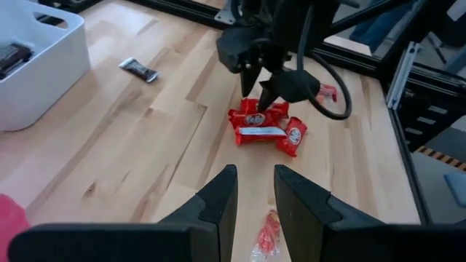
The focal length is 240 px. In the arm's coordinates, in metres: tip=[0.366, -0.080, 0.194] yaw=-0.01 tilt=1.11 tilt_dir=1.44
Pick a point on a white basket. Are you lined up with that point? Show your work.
White basket: pixel (34, 86)
Spot straight below the gripper: below the picture
Offset right in the picture ≈ -0.245 m
Offset up in the picture ≈ 0.192 m
Picture right, in the arm's axes = (cos(yaw), sin(yaw)) = (cos(-0.01), sin(-0.01)) = (1.000, -0.010)
Picture up, in the arm's axes = (-sin(yaw), cos(yaw)) = (0.010, 1.000)
Move = offset right × picture right + offset up × picture up = -0.245 × (1.000, -0.010) + 0.192 × (0.010, 1.000) = (-0.243, 0.194) m
Target = tip + move = (0.366, -0.080) + (-0.243, 0.194) = (0.123, 0.114) m
Distance to move = √((-0.243)² + 0.194²) = 0.311 m
Lined up (within 0.02 m)? 0.311 ≥ 0.02, so no
